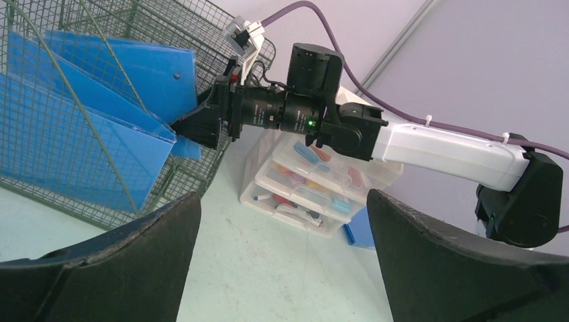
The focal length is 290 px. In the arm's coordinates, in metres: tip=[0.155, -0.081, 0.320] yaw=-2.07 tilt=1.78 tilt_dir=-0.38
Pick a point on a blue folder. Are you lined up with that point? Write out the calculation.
Blue folder: pixel (52, 155)
Spot straight below the gripper: below the image
Offset right in the image ≈ -0.191 m
Offset up in the image ≈ 0.177 m
Image right, in the arm's axes = (cos(yaw), sin(yaw)) = (cos(-2.07), sin(-2.07)) = (-0.479, -0.878)
Image up, in the arm's axes = (-sin(yaw), cos(yaw)) = (0.878, -0.479)
Move = offset right × image right + offset up × image up = -0.191 × (-0.479, -0.878) + 0.177 × (0.878, -0.479) = (0.247, 0.083) m
New position = tip + move = (0.155, -0.081) + (0.247, 0.083) = (0.402, 0.002) m
Distance to move = √(0.247² + 0.083²) = 0.261 m
Lined up (within 0.02 m)? 0.261 ≥ 0.02, so no
